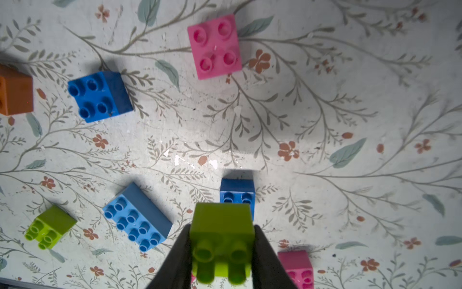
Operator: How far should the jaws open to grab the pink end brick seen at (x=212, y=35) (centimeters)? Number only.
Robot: 3.1
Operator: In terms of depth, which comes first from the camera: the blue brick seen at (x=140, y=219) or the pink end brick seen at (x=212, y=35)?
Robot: pink end brick
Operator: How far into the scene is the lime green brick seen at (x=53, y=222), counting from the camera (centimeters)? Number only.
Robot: 17.9
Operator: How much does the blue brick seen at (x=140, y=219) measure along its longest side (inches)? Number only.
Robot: 2.5
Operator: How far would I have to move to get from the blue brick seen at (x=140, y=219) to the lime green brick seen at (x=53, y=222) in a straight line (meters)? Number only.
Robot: 0.107
